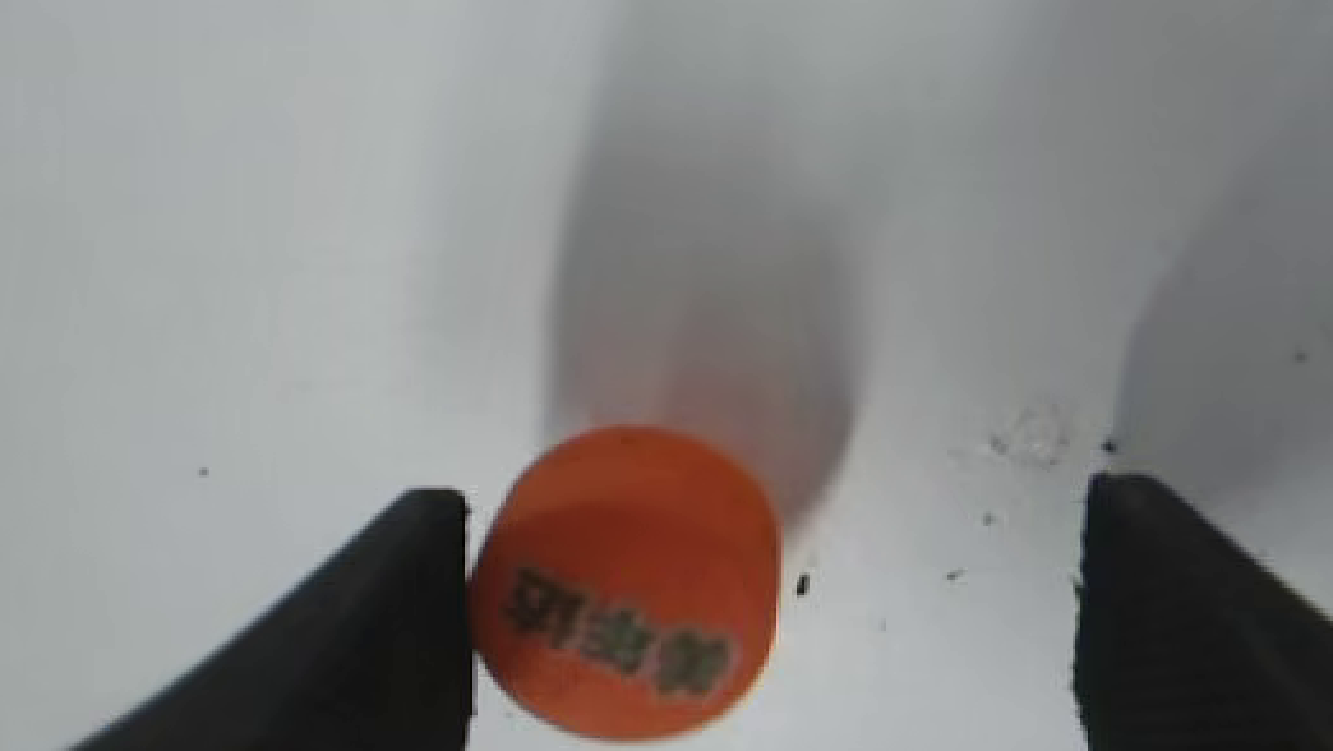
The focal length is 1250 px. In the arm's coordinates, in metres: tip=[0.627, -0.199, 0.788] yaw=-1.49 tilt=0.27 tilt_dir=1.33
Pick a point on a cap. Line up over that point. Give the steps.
Cap: at (626, 576)
Spot straight below the gripper: (777, 582)
Error right in the picture: about -0.008 m
Error up in the picture: about 0.012 m
Picture right, in the arm's axes = (cos(yaw), sin(yaw)) = (cos(-1.49), sin(-1.49)) = (0.081, -0.997)
Picture up, in the arm's axes = (-sin(yaw), cos(yaw)) = (0.997, 0.081)
Move = error right * picture right + error up * picture up = -0.008 * (0.081, -0.997) + 0.012 * (0.997, 0.081) = (0.011, 0.009) m
Target = tip + move = (0.627, -0.199) + (0.011, 0.009) = (0.638, -0.190) m
Length of the move = sqrt(0.011^2 + 0.009^2) = 0.014 m
Already lined up (within 0.02 m)? 0.014 < 0.02, so yes
